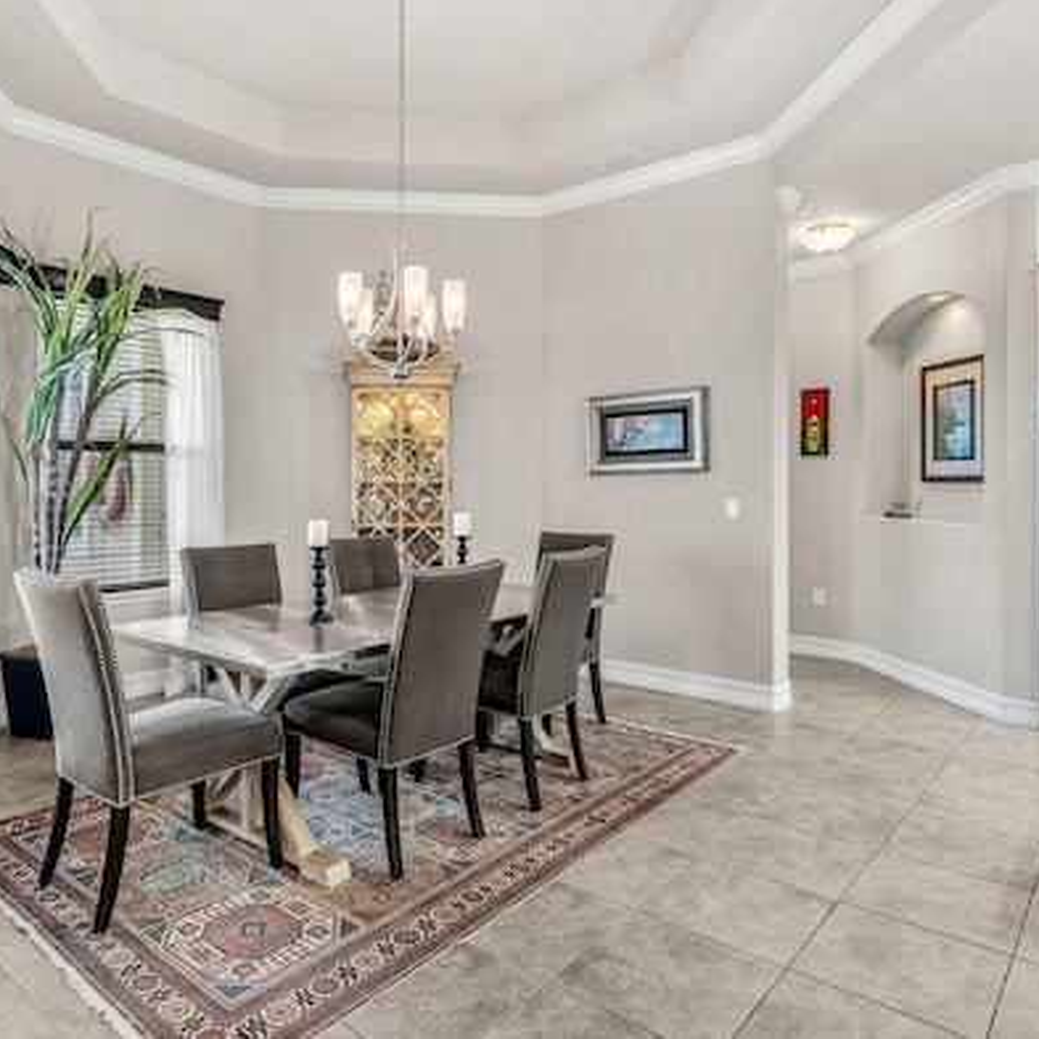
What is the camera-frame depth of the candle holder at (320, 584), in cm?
296.9
